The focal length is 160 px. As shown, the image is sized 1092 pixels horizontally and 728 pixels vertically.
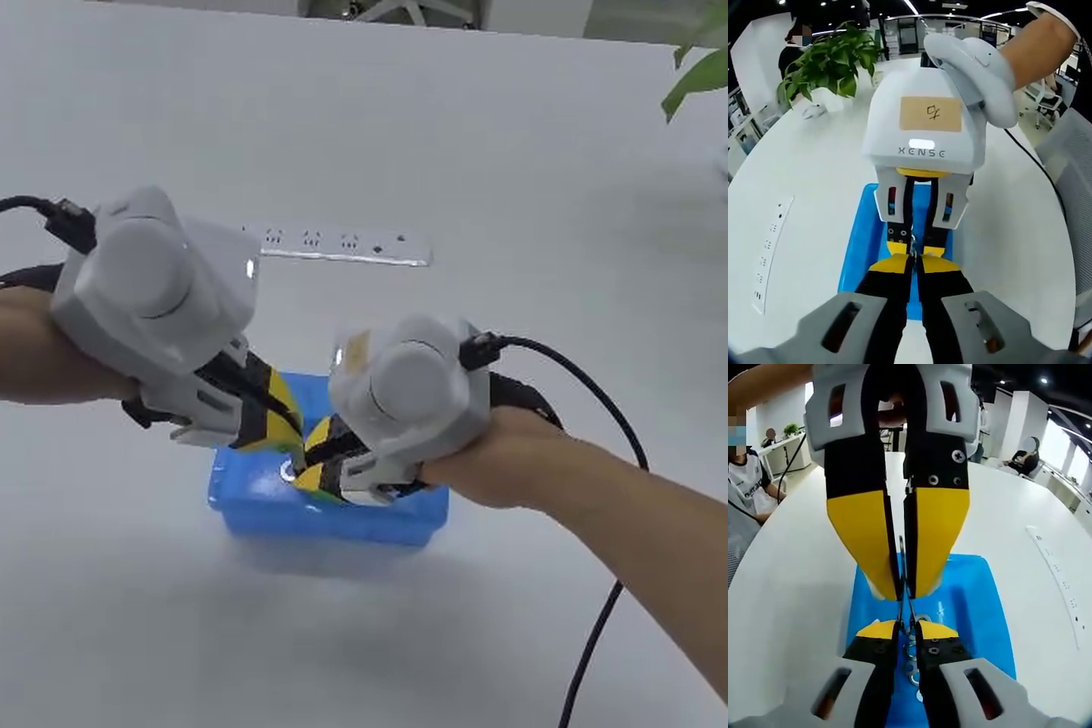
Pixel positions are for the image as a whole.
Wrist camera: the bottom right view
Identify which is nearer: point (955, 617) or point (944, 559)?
point (944, 559)

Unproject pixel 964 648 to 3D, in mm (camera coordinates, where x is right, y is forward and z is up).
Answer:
(28, 67, -53)

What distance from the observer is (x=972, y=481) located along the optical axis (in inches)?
16.64

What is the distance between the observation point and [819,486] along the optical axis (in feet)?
1.10

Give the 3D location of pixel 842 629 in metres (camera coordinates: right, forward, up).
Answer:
(-0.068, 0.135, -0.083)

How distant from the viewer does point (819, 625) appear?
133mm

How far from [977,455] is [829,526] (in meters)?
2.63

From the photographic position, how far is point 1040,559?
0.23 metres

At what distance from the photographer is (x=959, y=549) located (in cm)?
22.7

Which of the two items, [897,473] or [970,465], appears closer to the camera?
[897,473]

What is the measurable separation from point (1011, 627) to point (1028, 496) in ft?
1.70

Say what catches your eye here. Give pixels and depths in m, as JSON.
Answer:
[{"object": "container", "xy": [976, 606], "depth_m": 0.142}]

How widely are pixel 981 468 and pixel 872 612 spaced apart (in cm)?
65.6

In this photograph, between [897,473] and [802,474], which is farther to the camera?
[802,474]

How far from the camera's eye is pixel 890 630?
0.09m

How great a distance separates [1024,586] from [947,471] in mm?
224

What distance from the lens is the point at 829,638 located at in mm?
125

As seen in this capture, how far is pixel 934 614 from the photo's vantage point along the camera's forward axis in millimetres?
155
